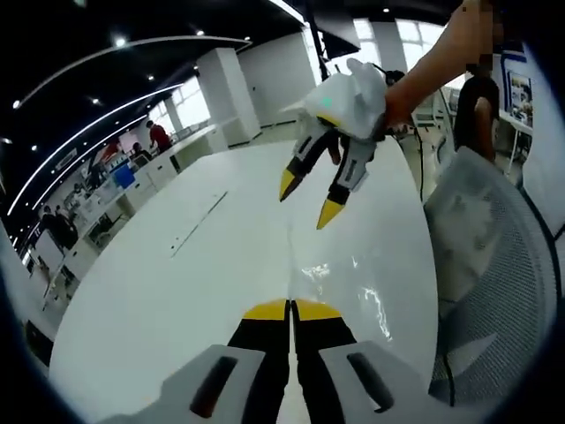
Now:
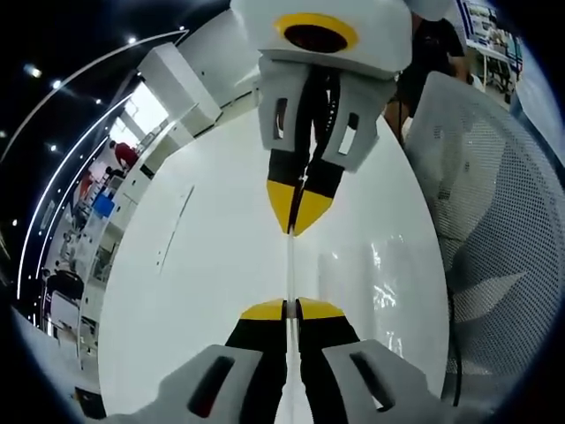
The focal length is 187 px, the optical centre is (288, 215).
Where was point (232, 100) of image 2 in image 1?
[274, 123]
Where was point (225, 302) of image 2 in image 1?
[237, 301]
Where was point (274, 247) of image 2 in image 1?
[298, 264]
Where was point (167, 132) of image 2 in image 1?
[204, 134]
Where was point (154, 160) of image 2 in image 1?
[184, 156]
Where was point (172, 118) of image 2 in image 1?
[213, 122]
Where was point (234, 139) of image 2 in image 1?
[275, 161]
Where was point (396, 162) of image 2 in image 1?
[417, 218]
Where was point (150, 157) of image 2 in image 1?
[181, 151]
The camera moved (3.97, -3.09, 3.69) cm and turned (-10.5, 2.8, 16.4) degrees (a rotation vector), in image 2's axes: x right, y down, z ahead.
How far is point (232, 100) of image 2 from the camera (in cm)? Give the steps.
Match in image 1: (274, 123)
Lens distortion: too large to triangulate
Depth by eye ≈ 379.3 cm
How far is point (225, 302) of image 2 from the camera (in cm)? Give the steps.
Match in image 1: (237, 301)
Lens distortion: too large to triangulate
Depth by eye ≈ 27.6 cm
